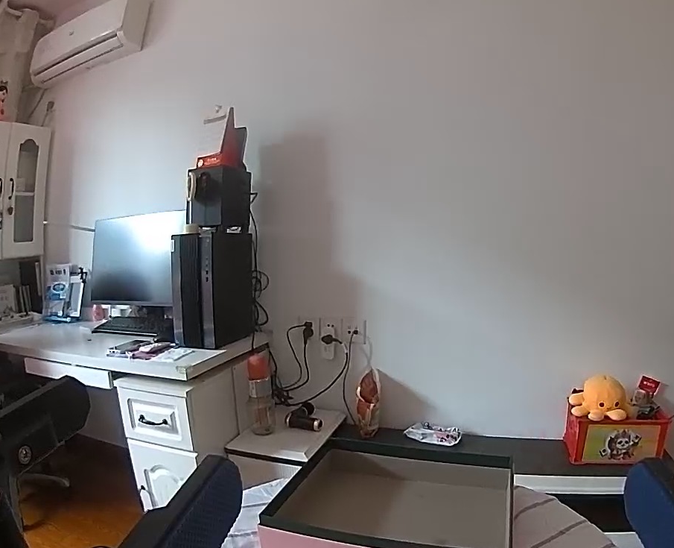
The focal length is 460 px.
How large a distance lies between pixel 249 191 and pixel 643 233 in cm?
139.2

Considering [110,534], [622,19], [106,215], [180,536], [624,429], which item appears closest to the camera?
[180,536]

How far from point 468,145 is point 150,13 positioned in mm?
1745

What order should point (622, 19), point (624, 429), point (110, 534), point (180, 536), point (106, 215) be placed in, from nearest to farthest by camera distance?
1. point (180, 536)
2. point (624, 429)
3. point (622, 19)
4. point (110, 534)
5. point (106, 215)

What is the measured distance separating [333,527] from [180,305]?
107.9 cm

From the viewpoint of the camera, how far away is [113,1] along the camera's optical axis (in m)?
1.808

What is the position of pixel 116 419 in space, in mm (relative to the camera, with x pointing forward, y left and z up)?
(2080, 1160, -685)

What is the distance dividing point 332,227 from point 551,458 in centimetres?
109.2

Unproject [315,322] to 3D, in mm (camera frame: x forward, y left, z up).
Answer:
(1677, 80, -175)

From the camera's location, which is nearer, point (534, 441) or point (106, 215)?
point (534, 441)

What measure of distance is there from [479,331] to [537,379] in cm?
26.3

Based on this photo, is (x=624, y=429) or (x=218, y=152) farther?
(x=218, y=152)

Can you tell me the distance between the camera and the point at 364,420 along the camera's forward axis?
1.517m

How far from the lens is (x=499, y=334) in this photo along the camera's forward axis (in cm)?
147.4

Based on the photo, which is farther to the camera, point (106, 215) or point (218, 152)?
point (106, 215)

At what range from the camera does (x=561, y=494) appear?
41.88 inches

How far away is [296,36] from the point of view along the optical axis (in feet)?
5.552

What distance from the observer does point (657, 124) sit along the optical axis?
128.1 cm

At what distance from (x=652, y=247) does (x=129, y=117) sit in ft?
7.471

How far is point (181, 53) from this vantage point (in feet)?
6.139

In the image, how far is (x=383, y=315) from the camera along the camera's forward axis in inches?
62.93

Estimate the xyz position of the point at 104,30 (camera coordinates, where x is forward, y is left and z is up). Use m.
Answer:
(1.815, 1.189, 1.196)

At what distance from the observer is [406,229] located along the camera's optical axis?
5.144ft
